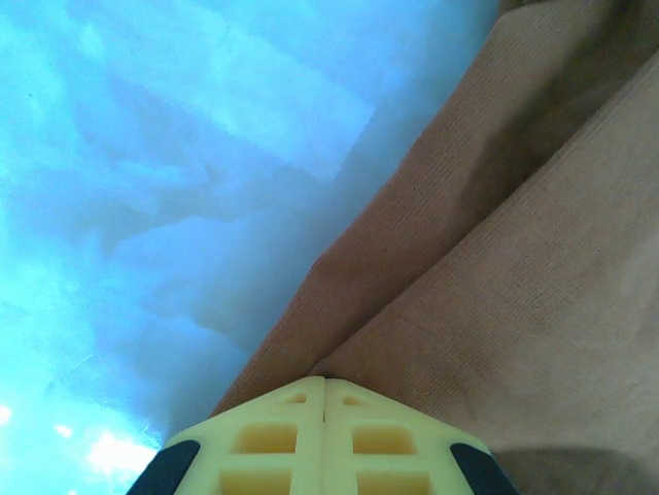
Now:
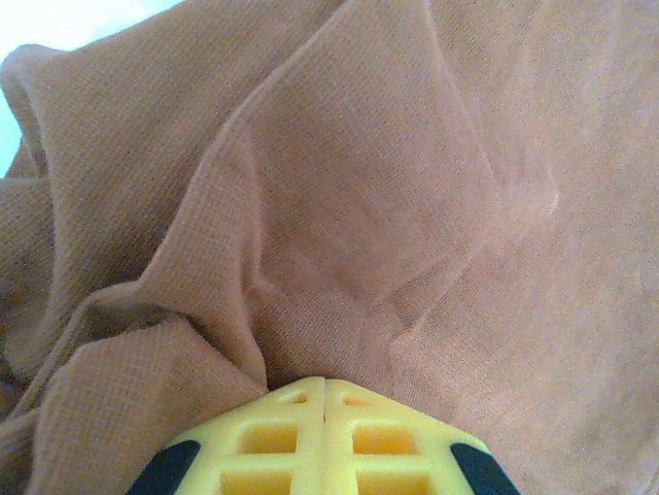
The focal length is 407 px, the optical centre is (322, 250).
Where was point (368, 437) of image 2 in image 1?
moved
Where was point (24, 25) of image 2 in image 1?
out of view
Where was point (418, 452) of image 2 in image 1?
on the gripper
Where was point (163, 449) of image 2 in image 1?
on the gripper
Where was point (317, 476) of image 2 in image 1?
on the gripper
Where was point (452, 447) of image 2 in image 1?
on the gripper
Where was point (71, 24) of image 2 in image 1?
out of view
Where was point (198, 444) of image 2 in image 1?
on the gripper
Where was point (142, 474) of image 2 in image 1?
on the gripper
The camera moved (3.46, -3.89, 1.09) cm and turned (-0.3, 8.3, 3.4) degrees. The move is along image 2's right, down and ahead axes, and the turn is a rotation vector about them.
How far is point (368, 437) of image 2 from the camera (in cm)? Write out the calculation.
Match in image 1: it moved, so can't triangulate
Depth by eye: about 7.3 cm
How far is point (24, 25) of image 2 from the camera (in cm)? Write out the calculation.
Match in image 1: out of view, so can't triangulate
Depth by eye: about 8.0 cm
